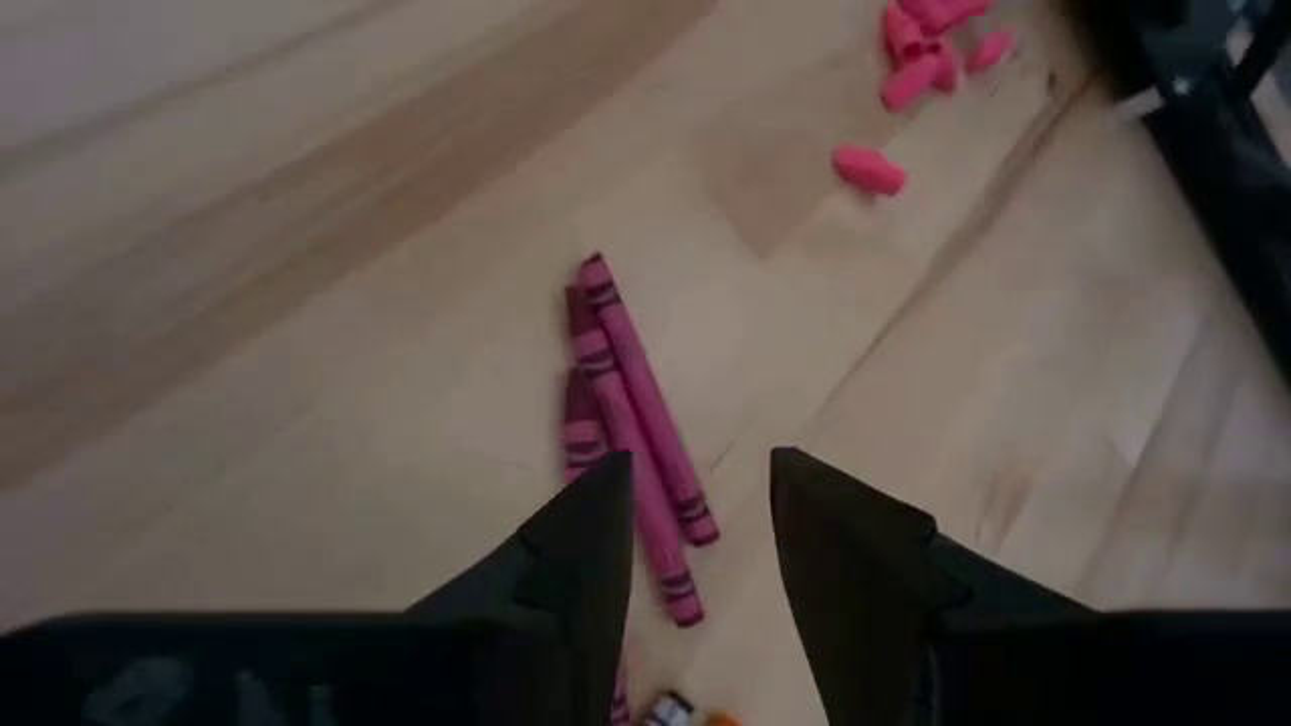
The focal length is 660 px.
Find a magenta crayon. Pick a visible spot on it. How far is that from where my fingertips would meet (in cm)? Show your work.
Where the fingertips would meet: at (711, 483), depth ~ 11.0 cm
Magenta crayon: at (598, 285), depth ~ 16.9 cm
Forward = object depth - fingertip depth = 16.9 - 11.0 = 5.9 cm
Right of the fingertips ~ -2.4 cm
Down from the fingertips ~ -4.1 cm
Distance = sqrt(forward**2 + right**2 + down**2) = sqrt(5.9**2 + (-2.4)**2 + (-4.1)**2) = 7.6 cm
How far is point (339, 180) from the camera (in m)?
0.148
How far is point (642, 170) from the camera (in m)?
0.187
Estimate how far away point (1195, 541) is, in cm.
29.8
